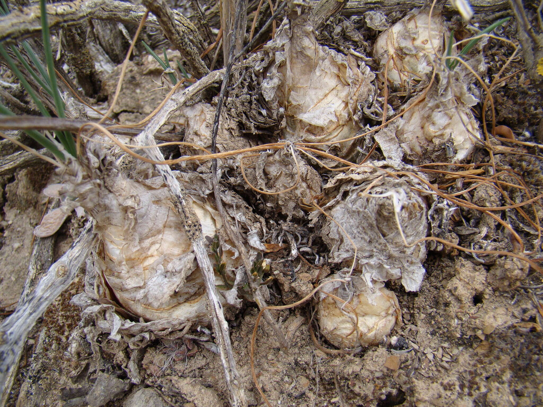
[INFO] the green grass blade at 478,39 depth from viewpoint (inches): 8
